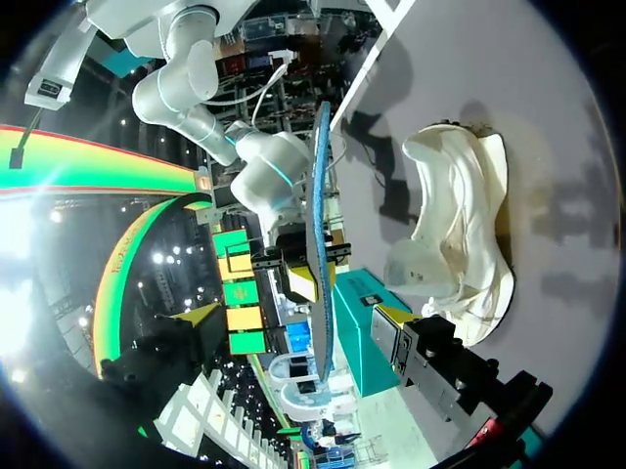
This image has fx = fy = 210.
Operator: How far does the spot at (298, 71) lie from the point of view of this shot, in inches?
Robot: 80.8 inches
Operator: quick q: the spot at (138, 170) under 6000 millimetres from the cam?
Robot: yep
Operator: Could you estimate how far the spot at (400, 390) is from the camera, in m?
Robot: 0.476 metres
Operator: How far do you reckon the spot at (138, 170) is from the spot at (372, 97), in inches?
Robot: 207.4 inches
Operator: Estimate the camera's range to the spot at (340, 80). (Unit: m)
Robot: 2.229 metres
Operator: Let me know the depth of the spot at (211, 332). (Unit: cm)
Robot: 8.9 centimetres
